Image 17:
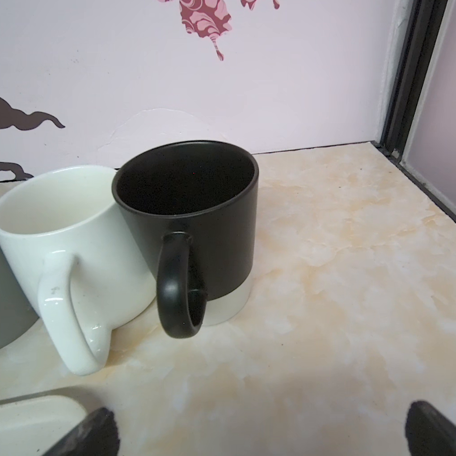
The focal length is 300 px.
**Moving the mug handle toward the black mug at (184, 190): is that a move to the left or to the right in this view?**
right

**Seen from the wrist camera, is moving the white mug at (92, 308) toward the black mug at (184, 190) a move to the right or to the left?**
right

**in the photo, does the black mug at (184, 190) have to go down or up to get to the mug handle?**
down

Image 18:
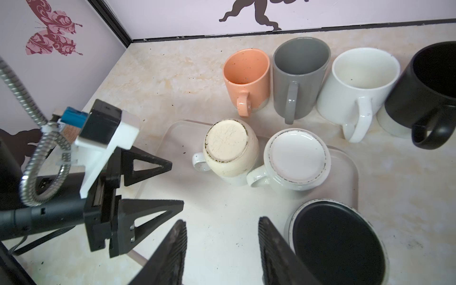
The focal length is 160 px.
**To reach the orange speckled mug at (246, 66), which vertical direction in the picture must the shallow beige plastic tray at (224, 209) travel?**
up

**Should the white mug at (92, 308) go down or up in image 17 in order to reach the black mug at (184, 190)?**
up

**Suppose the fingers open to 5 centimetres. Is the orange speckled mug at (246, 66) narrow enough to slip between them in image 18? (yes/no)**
no

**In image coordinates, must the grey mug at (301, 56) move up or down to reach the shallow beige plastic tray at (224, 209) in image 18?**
down

